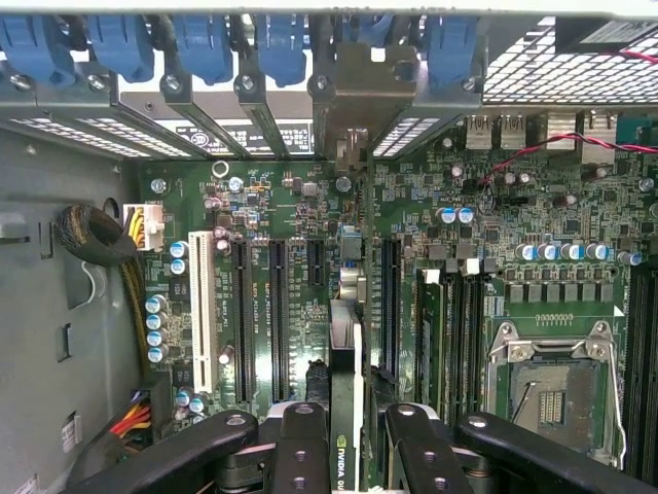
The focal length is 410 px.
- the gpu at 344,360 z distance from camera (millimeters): 136
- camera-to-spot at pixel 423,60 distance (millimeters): 110
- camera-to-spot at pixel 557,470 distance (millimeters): 79
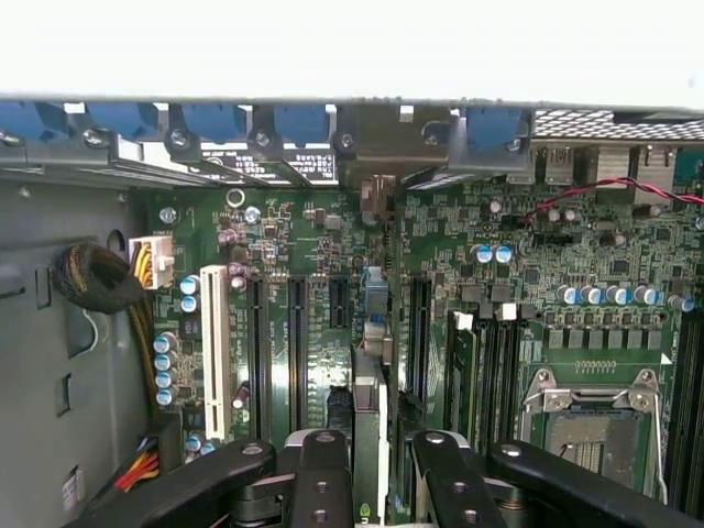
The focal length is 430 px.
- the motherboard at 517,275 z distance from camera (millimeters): 221
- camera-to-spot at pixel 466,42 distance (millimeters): 63
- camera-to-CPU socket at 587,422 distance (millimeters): 230
